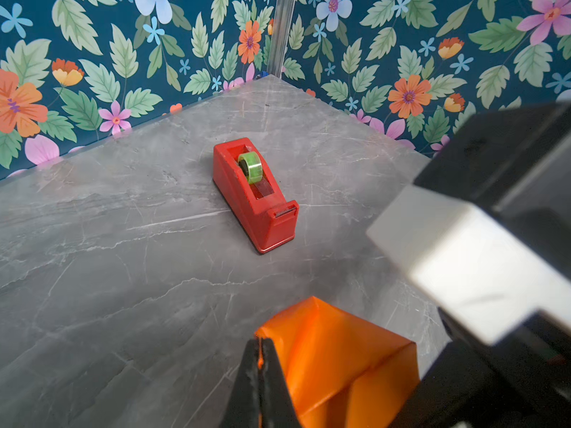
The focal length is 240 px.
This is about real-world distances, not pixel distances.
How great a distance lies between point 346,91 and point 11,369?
74.5 cm

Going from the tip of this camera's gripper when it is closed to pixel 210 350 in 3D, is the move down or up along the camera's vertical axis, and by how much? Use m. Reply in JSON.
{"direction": "down", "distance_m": 0.082}

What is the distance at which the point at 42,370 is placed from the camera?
7.79 inches

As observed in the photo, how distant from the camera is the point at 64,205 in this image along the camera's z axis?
0.302 m

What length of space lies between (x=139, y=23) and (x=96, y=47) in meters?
0.079

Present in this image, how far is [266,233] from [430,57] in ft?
1.711

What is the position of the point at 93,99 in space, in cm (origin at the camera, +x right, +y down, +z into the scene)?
(-31.3, -17.5, 36.3)

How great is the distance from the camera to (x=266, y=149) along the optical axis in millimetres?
473

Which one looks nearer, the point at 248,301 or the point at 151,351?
the point at 151,351

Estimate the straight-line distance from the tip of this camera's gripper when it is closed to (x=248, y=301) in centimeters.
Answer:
19.6

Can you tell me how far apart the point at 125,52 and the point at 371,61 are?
51.9 centimetres

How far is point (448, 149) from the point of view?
7.3cm

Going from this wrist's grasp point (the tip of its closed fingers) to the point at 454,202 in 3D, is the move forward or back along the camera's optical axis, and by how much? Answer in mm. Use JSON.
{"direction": "back", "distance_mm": 39}

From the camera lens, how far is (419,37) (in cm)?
52.8

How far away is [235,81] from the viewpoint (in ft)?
1.969

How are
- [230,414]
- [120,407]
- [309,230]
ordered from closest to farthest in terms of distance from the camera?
[230,414] → [120,407] → [309,230]

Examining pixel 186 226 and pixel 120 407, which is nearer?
pixel 120 407

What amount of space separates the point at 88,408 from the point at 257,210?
0.238m

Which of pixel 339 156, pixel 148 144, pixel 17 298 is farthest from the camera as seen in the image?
pixel 339 156

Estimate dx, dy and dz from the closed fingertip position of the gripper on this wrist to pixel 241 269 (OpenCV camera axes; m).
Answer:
(-0.049, 0.016, 0.209)

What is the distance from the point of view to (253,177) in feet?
1.059

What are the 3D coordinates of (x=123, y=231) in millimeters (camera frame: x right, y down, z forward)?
(-215, 22, 298)

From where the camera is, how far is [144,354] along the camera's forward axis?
225 mm

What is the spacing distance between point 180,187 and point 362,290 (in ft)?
0.983

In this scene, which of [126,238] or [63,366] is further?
[126,238]

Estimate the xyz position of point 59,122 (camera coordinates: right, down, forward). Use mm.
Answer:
(-352, -134, 341)

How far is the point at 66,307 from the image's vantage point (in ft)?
0.760
